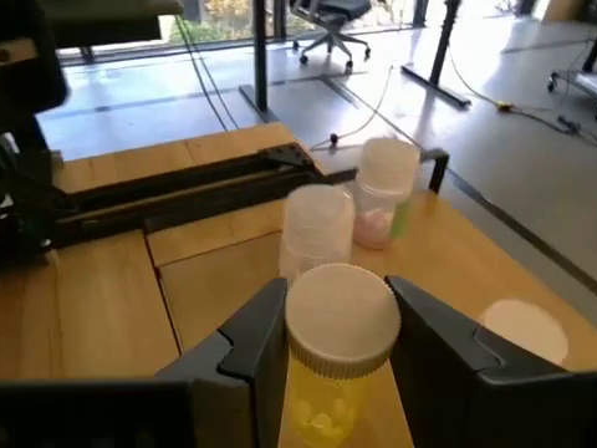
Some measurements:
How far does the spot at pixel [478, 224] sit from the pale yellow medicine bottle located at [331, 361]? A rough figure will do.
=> 2.0 m
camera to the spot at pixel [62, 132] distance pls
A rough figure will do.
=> 2.4 m
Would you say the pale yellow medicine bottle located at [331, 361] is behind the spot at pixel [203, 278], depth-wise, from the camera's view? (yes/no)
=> No
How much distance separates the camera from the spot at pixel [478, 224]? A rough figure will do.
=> 1.8 m
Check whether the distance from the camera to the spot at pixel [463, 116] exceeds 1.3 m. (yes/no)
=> Yes
